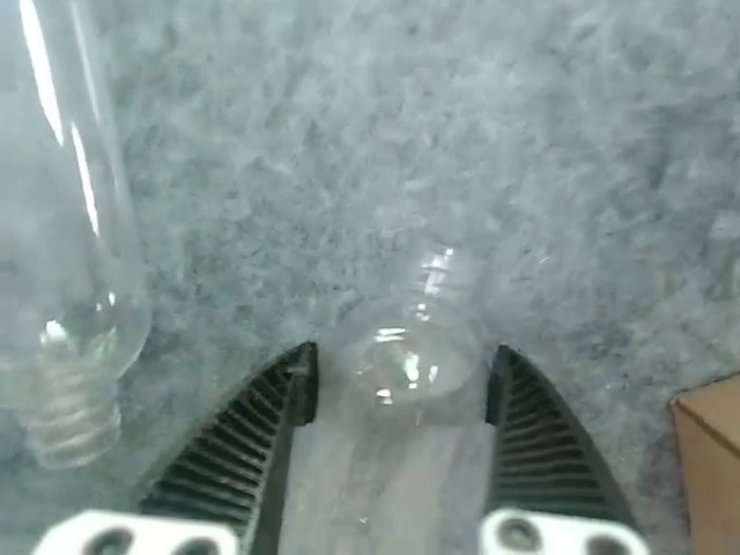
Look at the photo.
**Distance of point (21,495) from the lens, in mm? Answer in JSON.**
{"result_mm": 145}

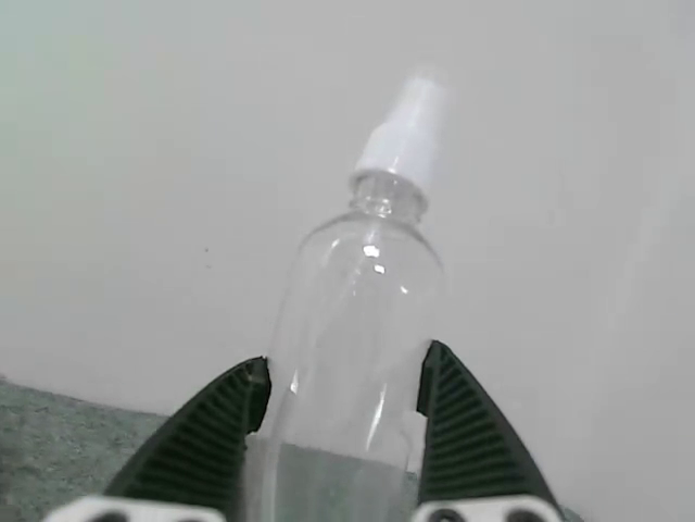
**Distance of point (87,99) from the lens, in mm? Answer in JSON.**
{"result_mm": 319}

